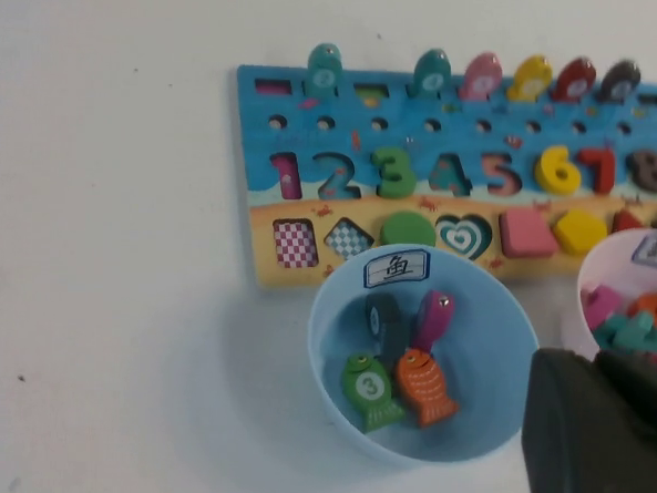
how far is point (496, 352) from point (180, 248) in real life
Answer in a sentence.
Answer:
As the crow flies, point (180, 248) to point (496, 352) is 188 mm.
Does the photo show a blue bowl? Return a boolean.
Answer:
True
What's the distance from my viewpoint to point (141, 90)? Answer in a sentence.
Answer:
The camera's distance to point (141, 90) comes out to 449 mm.
